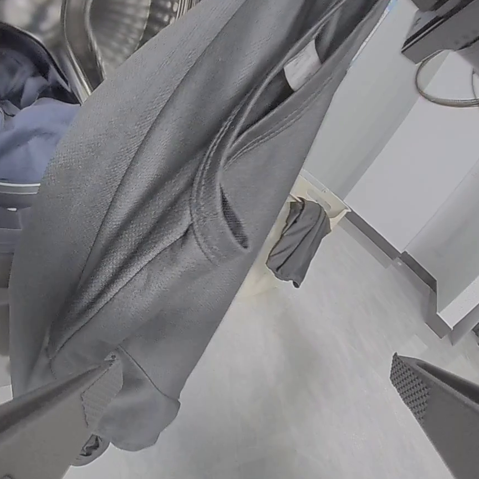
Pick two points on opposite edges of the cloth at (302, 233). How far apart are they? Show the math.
Actual span ≈ 20.9 cm
Edge pixels: (281, 280), (317, 202)
Span in the image = √((317 - 281)² + (280 - 202)²) = 86 px
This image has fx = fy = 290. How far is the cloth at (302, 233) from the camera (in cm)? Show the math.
Depth = focal length × actual span / span in the image = 290 × 20.9 / 86 = 70.5 cm
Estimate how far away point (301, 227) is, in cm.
66.3
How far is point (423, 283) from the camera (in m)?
2.286
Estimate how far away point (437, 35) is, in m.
0.139
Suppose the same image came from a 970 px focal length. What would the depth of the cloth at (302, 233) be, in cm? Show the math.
Depth = focal length × actual span / span in the image = 970 × 20.9 / 86 = 235.7 cm
